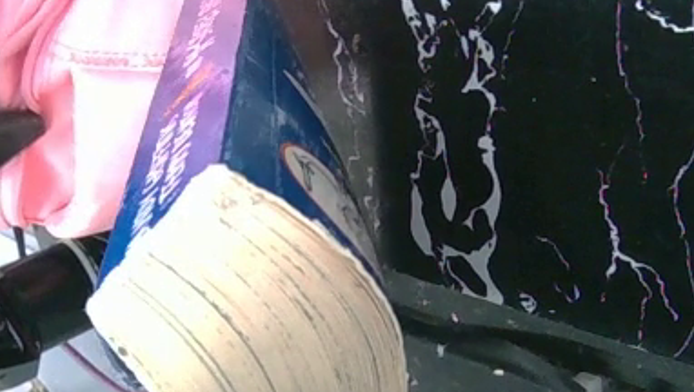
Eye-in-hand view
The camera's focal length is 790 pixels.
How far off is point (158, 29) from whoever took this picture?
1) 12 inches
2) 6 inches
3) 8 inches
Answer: 1
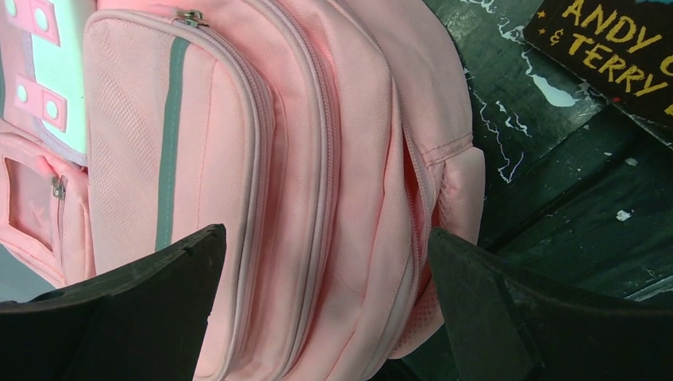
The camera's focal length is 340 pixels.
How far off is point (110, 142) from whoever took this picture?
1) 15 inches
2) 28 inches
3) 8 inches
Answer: 3
